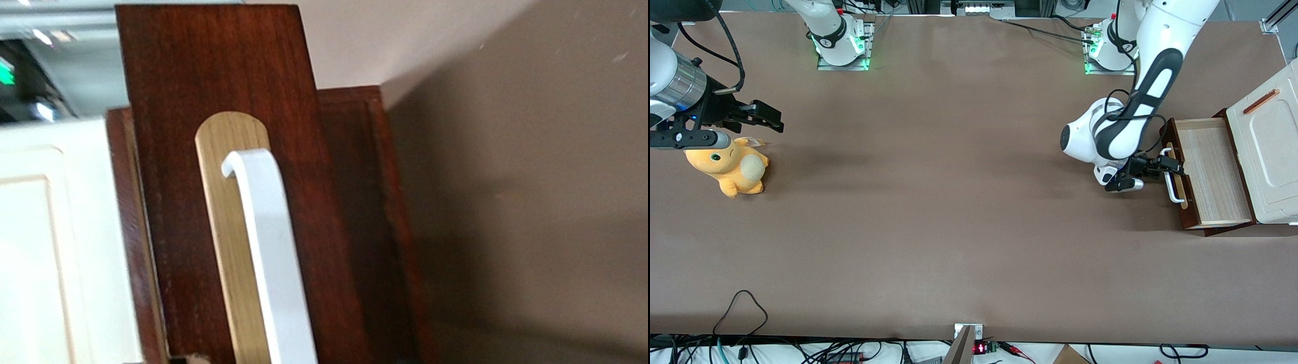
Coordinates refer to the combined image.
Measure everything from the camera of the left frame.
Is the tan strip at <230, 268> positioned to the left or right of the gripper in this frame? left
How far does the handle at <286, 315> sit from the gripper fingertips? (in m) 0.033
